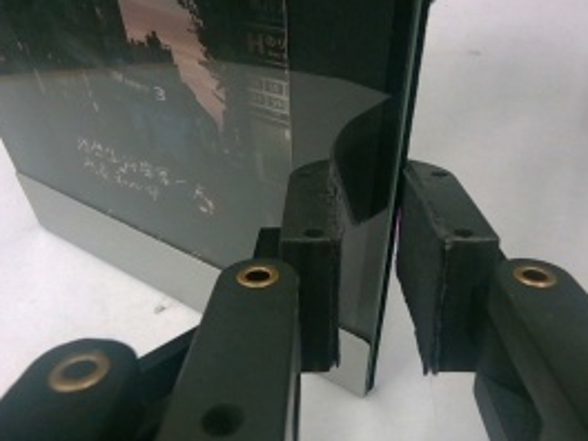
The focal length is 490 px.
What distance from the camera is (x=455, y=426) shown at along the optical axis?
14.1 centimetres

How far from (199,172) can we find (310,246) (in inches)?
2.18

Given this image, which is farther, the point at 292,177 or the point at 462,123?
the point at 462,123

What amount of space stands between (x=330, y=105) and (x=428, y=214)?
26 mm

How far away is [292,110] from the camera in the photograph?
9.3 cm

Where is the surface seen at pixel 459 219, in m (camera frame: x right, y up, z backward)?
(0.029, 0.000, -0.082)

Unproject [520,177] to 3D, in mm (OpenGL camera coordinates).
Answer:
(94, 18, -193)

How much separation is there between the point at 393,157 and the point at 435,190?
0.012 m

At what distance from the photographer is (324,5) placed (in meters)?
0.077

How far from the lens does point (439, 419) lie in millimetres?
143

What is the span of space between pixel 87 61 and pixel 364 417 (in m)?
0.126

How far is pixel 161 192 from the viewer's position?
0.146 meters

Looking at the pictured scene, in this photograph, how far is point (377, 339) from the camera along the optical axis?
0.132 meters

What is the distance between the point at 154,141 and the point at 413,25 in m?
0.078

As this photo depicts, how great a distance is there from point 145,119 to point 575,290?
0.103 metres

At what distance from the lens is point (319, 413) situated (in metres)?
0.151

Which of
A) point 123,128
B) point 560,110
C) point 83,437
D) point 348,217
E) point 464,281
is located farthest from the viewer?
point 560,110

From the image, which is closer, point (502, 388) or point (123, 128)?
point (502, 388)

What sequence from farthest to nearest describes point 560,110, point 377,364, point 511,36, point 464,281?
1. point 511,36
2. point 560,110
3. point 377,364
4. point 464,281

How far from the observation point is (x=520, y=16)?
262 mm

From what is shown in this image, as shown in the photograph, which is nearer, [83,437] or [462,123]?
[83,437]

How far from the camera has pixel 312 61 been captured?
84mm

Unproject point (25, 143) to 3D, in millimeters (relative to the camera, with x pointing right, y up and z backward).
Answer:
(-94, 27, -179)
